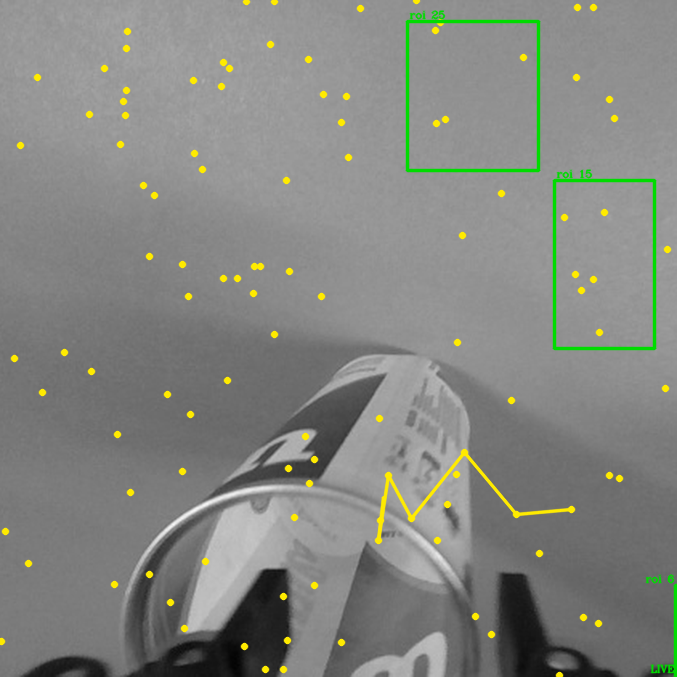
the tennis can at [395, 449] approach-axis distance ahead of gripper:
0.6 inches
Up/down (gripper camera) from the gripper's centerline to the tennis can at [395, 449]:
Up
